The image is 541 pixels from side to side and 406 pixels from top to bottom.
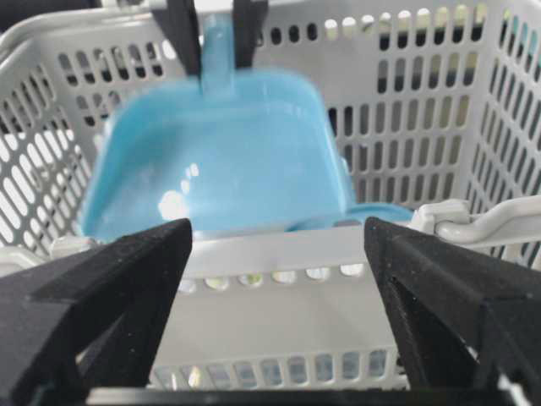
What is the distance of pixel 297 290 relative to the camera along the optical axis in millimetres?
250

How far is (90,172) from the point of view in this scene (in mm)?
491

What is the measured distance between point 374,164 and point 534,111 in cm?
16.7

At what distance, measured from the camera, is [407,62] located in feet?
1.516

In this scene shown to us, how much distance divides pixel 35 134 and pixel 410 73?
308 millimetres

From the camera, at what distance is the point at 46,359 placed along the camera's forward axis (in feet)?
0.260

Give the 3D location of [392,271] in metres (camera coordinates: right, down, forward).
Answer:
(0.030, 0.014, 0.130)

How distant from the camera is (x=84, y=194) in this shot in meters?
0.476

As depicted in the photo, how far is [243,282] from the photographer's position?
0.245m

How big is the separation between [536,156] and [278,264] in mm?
272

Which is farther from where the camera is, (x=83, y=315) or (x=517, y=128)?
(x=517, y=128)

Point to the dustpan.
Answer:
(220, 161)

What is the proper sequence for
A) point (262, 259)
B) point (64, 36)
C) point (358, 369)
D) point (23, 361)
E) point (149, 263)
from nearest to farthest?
point (23, 361) < point (149, 263) < point (262, 259) < point (358, 369) < point (64, 36)

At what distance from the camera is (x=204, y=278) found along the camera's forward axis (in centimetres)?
21.9

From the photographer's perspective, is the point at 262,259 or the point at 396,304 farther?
the point at 262,259

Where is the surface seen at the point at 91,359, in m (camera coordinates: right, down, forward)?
(-0.037, 0.031, 0.115)

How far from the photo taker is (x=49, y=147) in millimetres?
433

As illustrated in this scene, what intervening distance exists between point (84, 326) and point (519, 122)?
40.8 centimetres
